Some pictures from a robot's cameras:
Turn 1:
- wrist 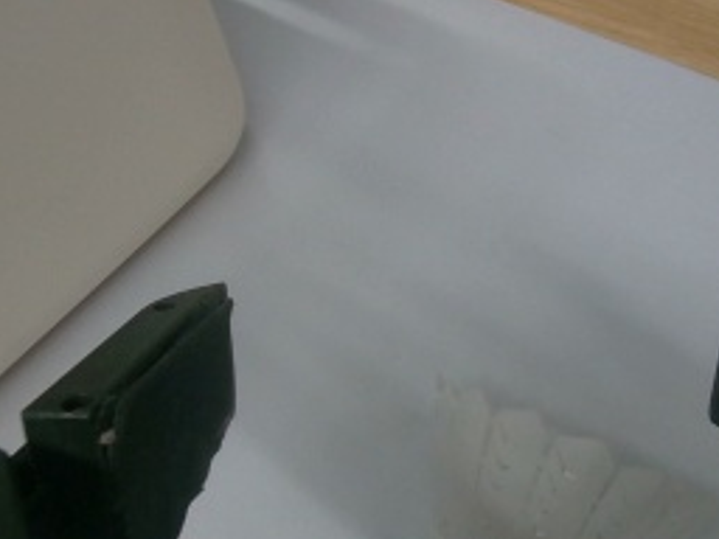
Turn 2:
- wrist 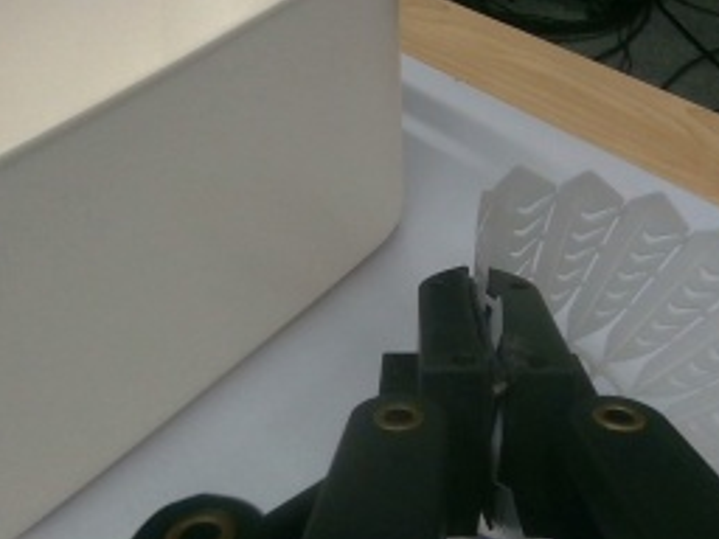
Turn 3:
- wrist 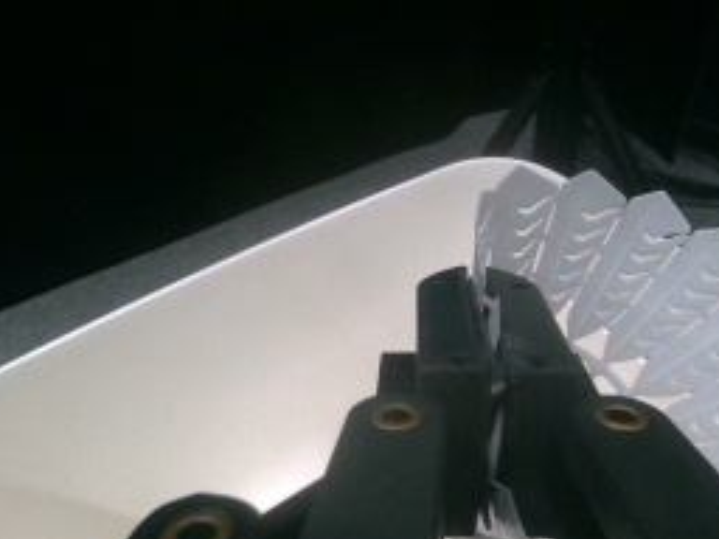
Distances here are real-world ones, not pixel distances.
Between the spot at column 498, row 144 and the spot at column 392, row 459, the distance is 140.6 cm.
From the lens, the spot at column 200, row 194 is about 125.2 cm away.
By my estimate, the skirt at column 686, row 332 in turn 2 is 16.2 cm from the camera.
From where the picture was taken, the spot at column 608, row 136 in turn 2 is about 36.6 cm away.
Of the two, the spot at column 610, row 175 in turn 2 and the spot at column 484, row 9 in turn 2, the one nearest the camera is the spot at column 610, row 175 in turn 2.
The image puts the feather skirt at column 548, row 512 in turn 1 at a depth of 15.0 cm.
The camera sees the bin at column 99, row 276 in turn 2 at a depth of 18.1 cm.
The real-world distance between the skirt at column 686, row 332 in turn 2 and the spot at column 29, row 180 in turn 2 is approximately 17.2 cm.
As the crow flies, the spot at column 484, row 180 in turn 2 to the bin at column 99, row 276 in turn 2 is 20.8 cm.
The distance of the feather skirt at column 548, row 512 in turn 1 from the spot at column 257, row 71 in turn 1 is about 19.7 cm.
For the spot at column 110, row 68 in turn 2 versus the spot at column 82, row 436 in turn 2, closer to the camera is the spot at column 82, row 436 in turn 2.
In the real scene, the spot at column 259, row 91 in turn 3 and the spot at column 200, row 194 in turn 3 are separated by 23.8 cm, point to point.
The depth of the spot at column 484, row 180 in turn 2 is 32.5 cm.
